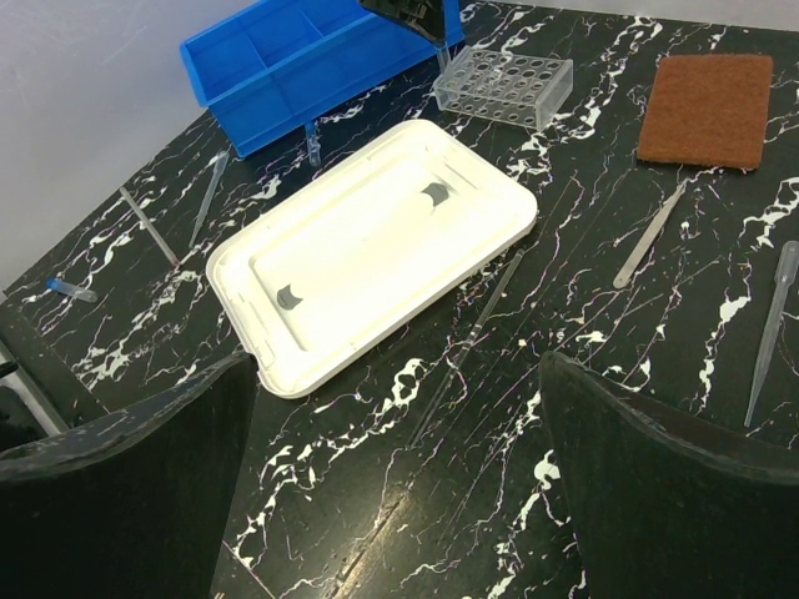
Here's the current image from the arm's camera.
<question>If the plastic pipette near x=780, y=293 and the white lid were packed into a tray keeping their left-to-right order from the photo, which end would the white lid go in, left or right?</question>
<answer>left</answer>
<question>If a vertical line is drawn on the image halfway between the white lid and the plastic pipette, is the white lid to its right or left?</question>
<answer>left</answer>
